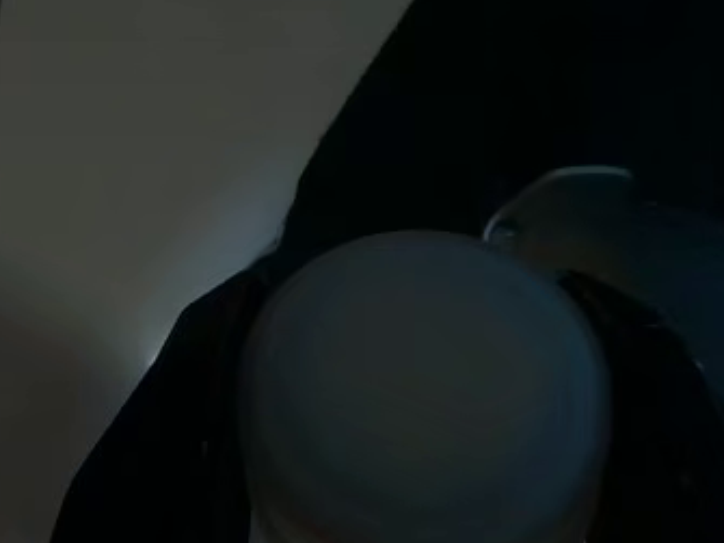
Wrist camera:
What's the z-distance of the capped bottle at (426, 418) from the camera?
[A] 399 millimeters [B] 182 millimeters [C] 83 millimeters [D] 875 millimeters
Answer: [C] 83 millimeters
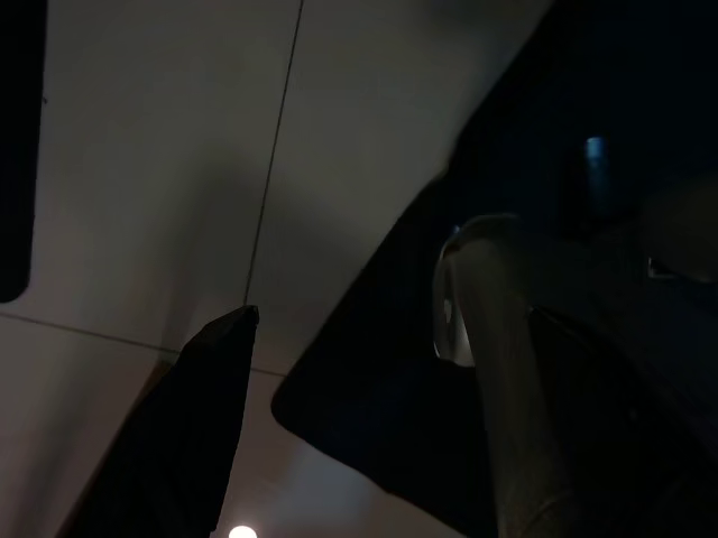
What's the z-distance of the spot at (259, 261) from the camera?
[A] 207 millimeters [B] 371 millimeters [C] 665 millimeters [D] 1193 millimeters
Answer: [C] 665 millimeters
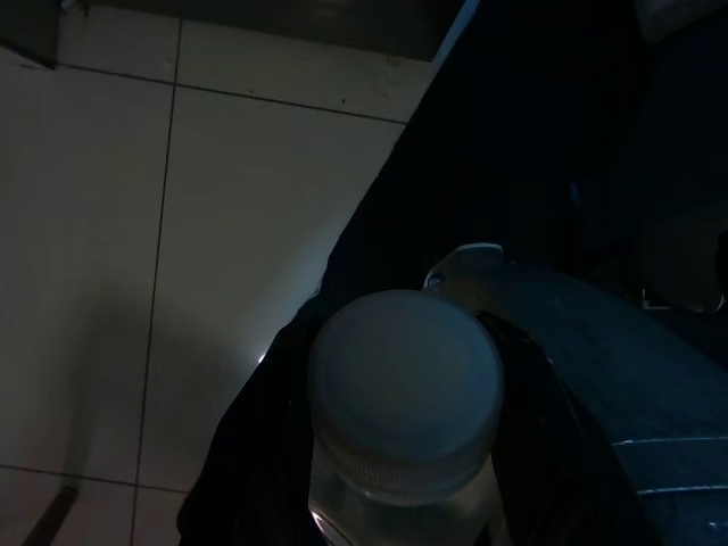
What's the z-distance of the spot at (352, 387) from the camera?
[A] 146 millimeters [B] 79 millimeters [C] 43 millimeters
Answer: [B] 79 millimeters
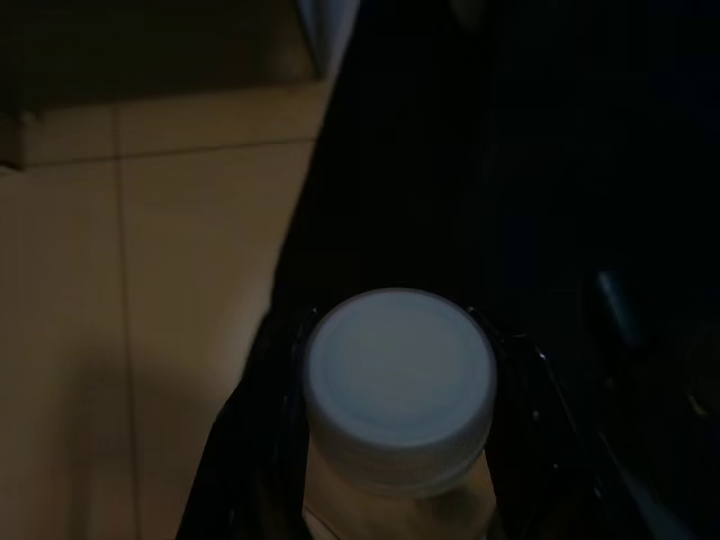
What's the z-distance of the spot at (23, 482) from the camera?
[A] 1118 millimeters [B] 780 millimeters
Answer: [B] 780 millimeters
